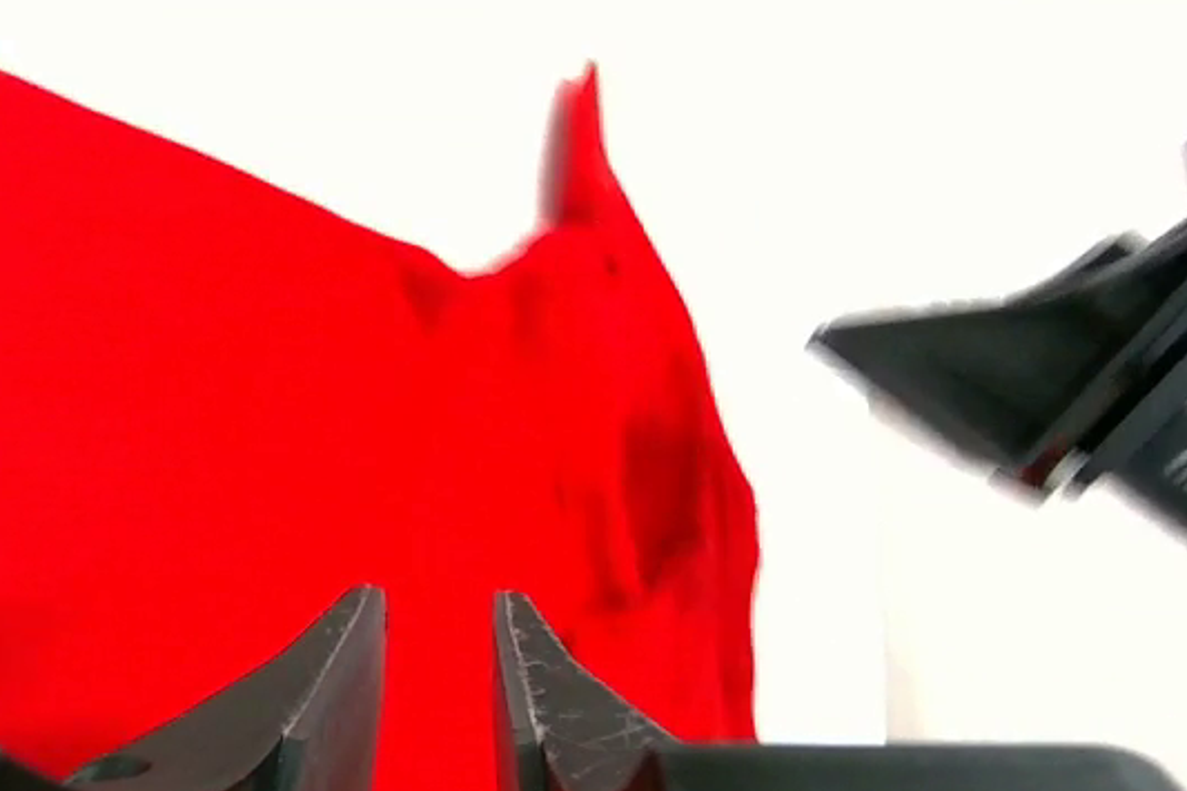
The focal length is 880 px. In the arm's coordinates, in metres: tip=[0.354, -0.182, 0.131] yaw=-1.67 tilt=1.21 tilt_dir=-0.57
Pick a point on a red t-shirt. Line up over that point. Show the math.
Red t-shirt: pixel (114, 404)
Where the gripper would land: (99, 606)
Error right in the picture: about 0.001 m
Error up in the picture: about 0.052 m
Picture right, in the arm's axes = (cos(yaw), sin(yaw)) = (cos(-1.67), sin(-1.67)) = (-0.099, -0.995)
Picture up, in the arm's axes = (-sin(yaw), cos(yaw)) = (0.995, -0.099)
Move = error right * picture right + error up * picture up = 0.001 * (-0.099, -0.995) + 0.052 * (0.995, -0.099) = (0.052, -0.006) m
New position = tip + move = (0.354, -0.182) + (0.052, -0.006) = (0.406, -0.188) m
Distance to move = sqrt(0.052^2 + (-0.006)^2) = 0.052 m
Lined up before the move (within 0.02 m)? 0.052 >= 0.02, so no
